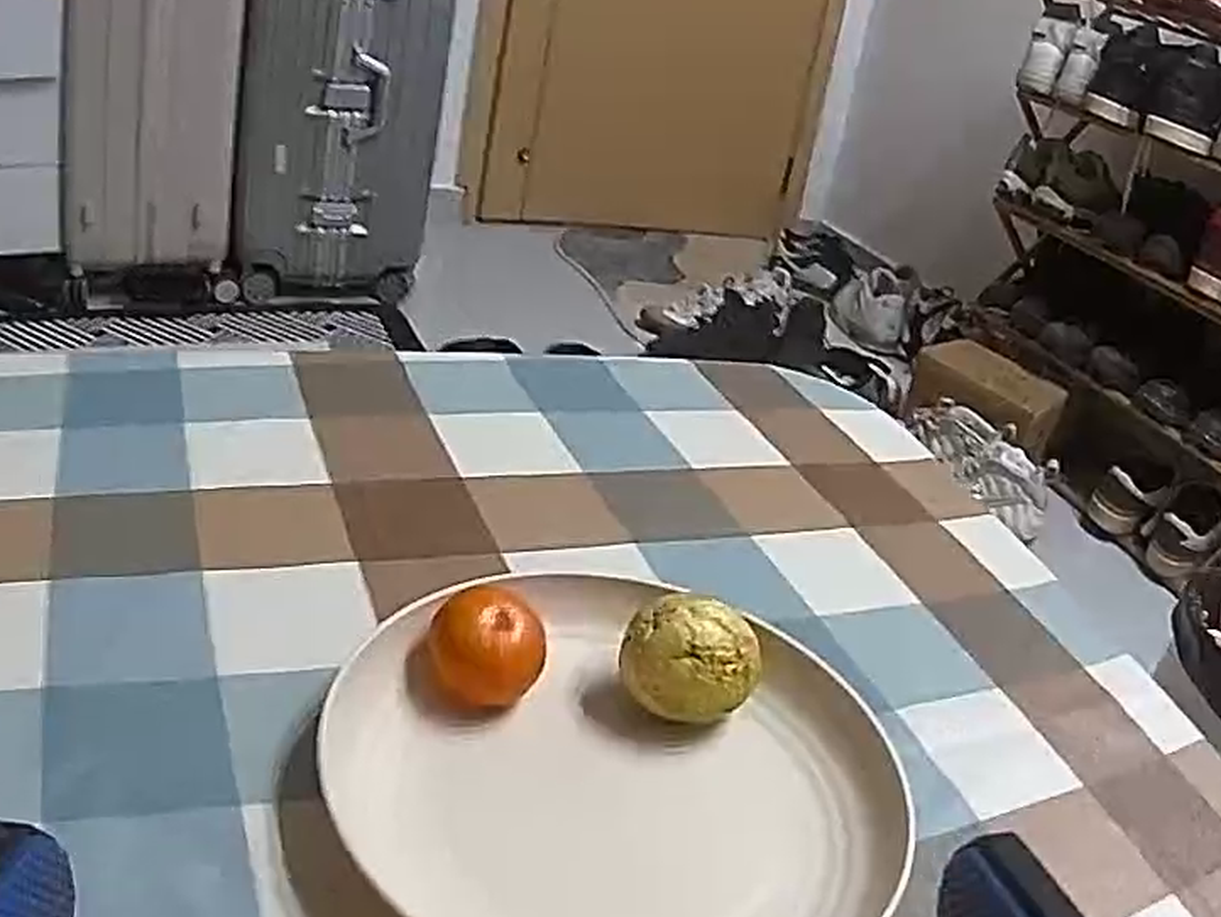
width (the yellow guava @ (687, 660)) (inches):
2.5
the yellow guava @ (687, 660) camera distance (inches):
17.7
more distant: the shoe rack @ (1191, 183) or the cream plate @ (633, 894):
shoe rack
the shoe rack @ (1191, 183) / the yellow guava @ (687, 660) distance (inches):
79.1
